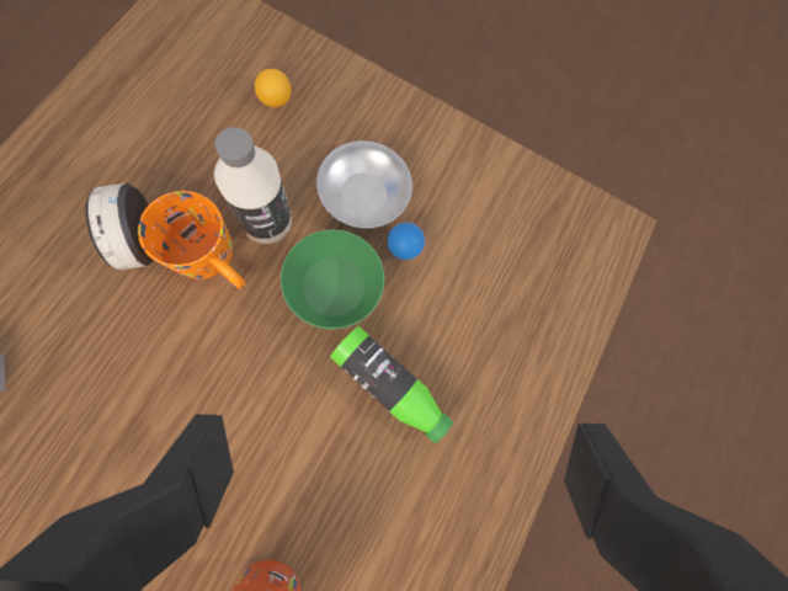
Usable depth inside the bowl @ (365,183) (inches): 1.0
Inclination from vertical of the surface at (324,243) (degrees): 28
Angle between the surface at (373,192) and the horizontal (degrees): 0
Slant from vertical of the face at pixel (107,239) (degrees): 52
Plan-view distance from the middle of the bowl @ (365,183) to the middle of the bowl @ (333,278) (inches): 4.9
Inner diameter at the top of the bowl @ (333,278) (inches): 4.2
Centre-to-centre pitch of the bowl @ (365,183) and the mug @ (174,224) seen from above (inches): 7.9
